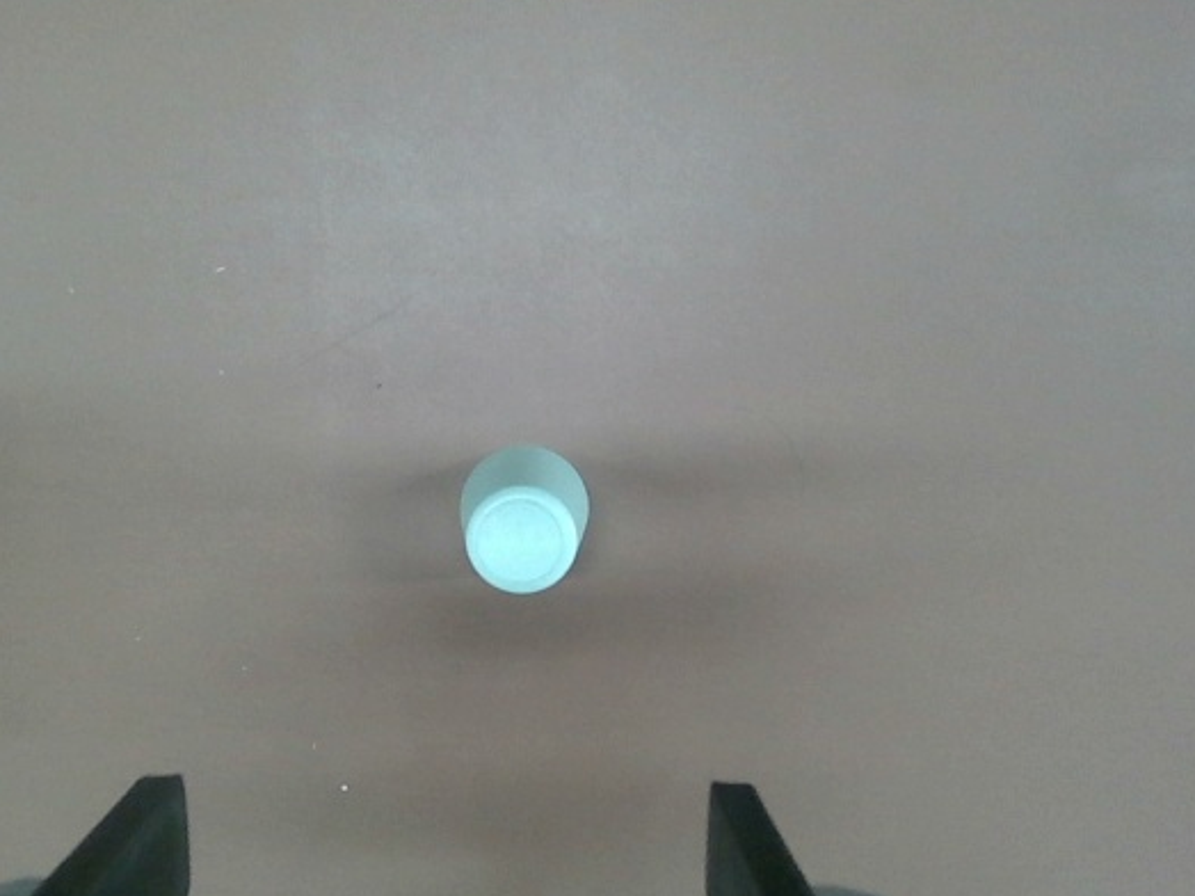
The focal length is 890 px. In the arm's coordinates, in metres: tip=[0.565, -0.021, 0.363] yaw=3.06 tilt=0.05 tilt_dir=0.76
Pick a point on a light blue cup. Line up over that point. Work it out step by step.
Light blue cup: at (526, 501)
Spot straight below the gripper: (505, 520)
Offset right in the image ≈ 0.010 m
Offset up in the image ≈ 0.008 m
Image right, in the arm's axes = (cos(yaw), sin(yaw)) = (cos(3.06), sin(3.06)) = (-0.997, 0.082)
Image up, in the arm's axes = (-sin(yaw), cos(yaw)) = (-0.082, -0.997)
Move = offset right × image right + offset up × image up = 0.010 × (-0.997, 0.082) + 0.008 × (-0.082, -0.997) = (-0.011, -0.007) m
Goal = tip + move = (0.565, -0.021) + (-0.011, -0.007) = (0.554, -0.028) m
Distance to move = √((-0.011)² + (-0.007)²) = 0.013 m
Already lined up (within 0.02 m)? 0.013 < 0.02, so yes
